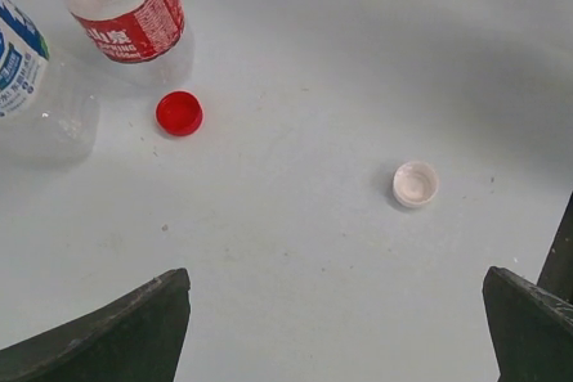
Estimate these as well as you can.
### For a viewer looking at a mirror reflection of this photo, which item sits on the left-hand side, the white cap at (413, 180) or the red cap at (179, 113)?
the white cap

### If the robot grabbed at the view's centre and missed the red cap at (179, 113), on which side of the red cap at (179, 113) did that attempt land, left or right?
right

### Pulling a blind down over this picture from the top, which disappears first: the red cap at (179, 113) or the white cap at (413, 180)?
the red cap

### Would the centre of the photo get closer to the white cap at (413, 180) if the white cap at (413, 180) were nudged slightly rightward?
no

